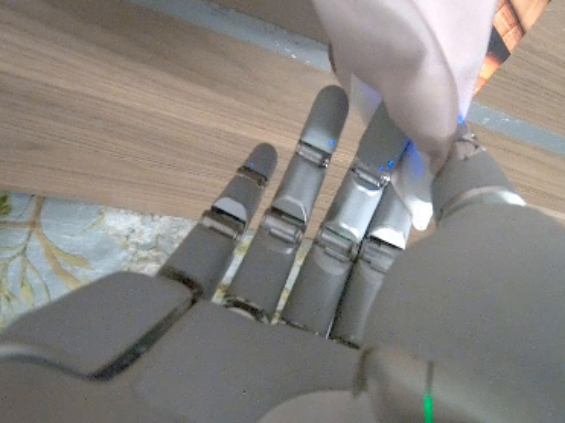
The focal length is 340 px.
The actual distance between the spot at pixel [180, 130] and the spot at pixel [6, 311] is close to 244 millimeters.
Seen from the camera, the spot at pixel [6, 311] lies at a depth of 366 millimeters.
Straight-line distance, the spot at pixel [143, 96] to the spot at pixel [137, 95]: 4 millimeters.
The camera depth at the spot at pixel [143, 96] is 300 millimeters.
The camera sees the spot at pixel [497, 102] at a depth of 288 millimeters.
The camera sees the spot at pixel [119, 227] at a depth of 432 millimeters.
The Euclidean distance from the spot at pixel [539, 186] to the spot at pixel [119, 227] measures 512 millimeters.
The camera sees the spot at pixel [180, 130] at a depth of 328 millimeters.
